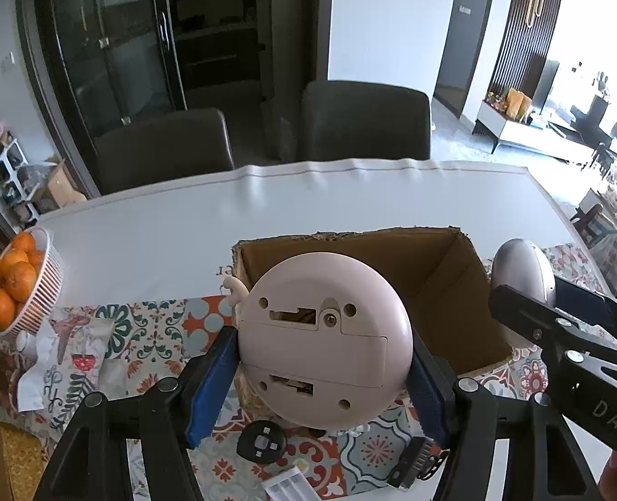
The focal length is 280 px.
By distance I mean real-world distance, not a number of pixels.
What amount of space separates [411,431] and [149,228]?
0.544 m

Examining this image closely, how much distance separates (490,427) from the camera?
50 millimetres

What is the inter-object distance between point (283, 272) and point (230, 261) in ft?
1.133

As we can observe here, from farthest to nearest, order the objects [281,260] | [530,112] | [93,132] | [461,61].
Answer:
[461,61] → [530,112] → [93,132] → [281,260]

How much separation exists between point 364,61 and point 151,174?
3.597 feet

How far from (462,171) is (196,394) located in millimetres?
711

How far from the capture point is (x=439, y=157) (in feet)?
6.420

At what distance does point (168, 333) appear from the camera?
349mm

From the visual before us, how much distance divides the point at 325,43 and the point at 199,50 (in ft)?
7.304

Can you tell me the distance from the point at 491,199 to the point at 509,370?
395mm

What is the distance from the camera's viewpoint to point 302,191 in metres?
0.525

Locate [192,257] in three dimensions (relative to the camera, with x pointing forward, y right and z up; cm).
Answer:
(42.9, -18.9, -1.1)

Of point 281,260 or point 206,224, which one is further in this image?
point 206,224

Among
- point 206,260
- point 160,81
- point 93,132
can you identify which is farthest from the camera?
point 93,132

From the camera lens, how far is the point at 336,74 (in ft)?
3.727

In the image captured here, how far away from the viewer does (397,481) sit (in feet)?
0.702

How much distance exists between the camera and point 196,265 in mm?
420

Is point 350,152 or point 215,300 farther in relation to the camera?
point 350,152

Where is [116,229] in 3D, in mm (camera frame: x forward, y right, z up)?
(471, -395, 47)

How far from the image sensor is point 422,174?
0.573 m

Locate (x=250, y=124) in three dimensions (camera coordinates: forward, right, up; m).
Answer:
(2.096, -0.483, 1.043)

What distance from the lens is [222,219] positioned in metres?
0.481

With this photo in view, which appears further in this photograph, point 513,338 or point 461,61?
point 461,61
